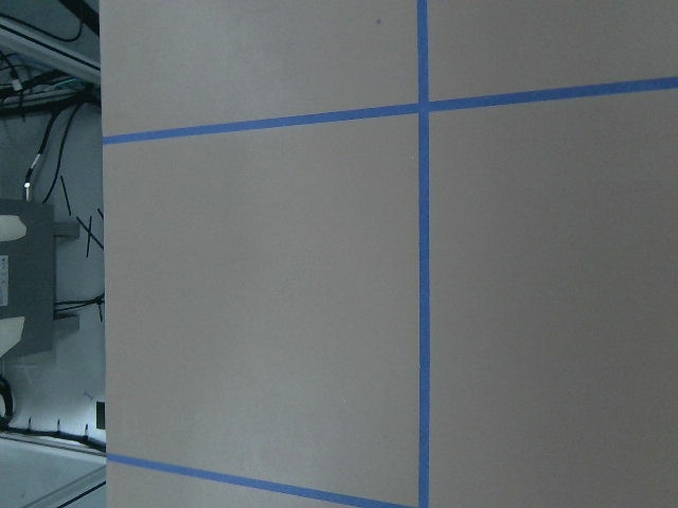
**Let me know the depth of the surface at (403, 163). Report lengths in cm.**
48.3 cm

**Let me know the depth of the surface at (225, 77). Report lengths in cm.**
54.5 cm

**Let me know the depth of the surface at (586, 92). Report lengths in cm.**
42.8 cm

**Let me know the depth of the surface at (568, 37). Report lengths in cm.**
43.2 cm

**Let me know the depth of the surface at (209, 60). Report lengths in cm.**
55.2 cm

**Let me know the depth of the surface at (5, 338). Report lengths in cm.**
100.2 cm

